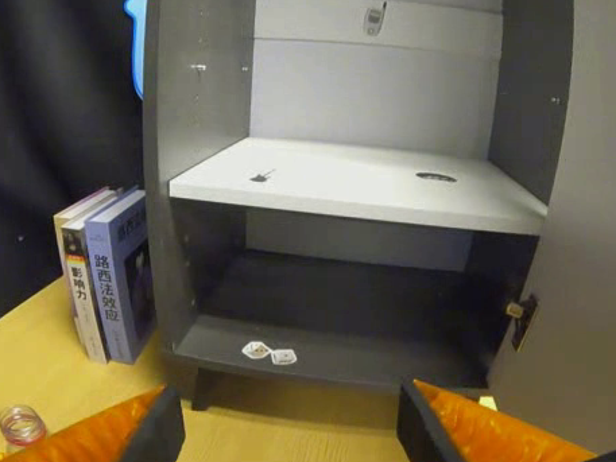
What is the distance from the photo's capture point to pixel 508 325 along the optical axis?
1.277 ft

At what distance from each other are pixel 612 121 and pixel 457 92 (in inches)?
13.50

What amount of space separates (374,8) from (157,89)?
1.233ft

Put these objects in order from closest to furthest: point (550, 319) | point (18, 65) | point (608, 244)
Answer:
point (608, 244) < point (550, 319) < point (18, 65)

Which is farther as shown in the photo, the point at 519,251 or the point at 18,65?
the point at 18,65

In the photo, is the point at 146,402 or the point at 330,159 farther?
the point at 330,159

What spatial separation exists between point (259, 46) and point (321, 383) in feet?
1.663

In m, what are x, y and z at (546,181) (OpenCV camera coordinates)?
(0.232, -0.051, 0.373)

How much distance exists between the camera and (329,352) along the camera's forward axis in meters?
0.456

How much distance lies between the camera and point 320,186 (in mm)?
387

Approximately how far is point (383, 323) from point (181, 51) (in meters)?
0.409

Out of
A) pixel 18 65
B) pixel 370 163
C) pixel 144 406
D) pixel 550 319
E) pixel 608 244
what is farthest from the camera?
pixel 18 65

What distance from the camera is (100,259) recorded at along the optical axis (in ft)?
1.557

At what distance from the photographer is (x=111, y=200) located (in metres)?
0.545

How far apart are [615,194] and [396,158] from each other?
0.313 m

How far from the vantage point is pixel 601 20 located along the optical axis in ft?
0.774

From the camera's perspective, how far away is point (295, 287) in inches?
23.02

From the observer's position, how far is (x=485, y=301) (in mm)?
485

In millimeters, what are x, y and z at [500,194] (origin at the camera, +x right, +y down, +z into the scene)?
(191, -38, 399)

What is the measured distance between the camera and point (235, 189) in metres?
0.363

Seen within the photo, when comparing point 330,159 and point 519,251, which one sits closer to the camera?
point 519,251

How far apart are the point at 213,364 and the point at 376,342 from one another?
0.183 metres

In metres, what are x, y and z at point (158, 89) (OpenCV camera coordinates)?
(-0.122, -0.130, 0.323)
